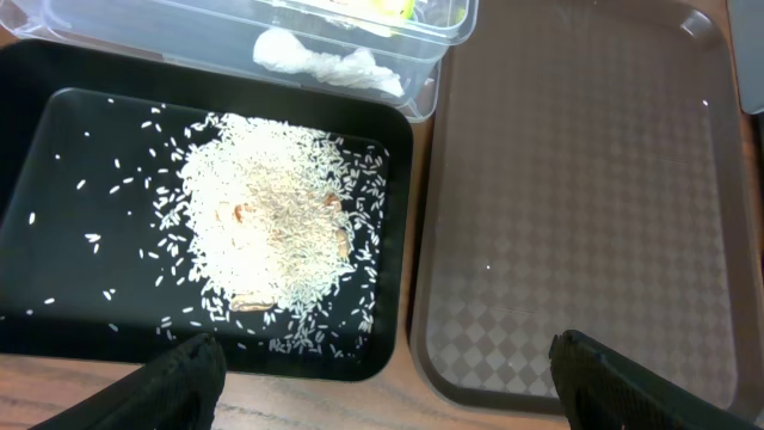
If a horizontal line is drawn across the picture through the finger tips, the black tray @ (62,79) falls above it.
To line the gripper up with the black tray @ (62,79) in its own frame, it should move 0.228 m left and 0.039 m up.
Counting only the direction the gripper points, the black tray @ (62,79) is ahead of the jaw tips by 0.214 m.
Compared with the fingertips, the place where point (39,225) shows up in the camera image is higher.
